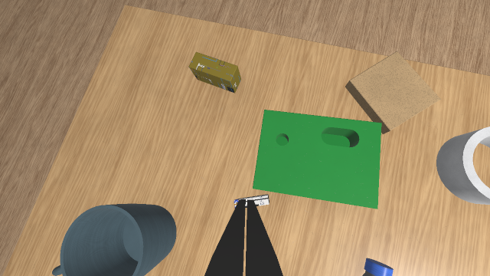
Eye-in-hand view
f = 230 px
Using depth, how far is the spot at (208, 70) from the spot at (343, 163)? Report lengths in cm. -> 23
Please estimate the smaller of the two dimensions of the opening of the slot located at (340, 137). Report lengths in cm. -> 2
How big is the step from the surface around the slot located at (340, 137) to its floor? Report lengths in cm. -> 4
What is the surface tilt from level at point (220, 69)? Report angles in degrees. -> 0
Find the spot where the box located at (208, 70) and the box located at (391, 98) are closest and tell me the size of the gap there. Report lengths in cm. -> 17
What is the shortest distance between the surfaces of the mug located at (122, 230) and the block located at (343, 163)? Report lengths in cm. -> 13
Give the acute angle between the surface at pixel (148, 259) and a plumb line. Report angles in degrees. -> 2
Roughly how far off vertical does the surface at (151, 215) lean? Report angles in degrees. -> 3
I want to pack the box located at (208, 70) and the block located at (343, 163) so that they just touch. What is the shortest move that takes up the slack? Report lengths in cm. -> 8
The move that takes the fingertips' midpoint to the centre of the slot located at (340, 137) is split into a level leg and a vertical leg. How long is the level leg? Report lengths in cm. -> 12
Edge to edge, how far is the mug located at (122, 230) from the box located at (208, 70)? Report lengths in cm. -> 21
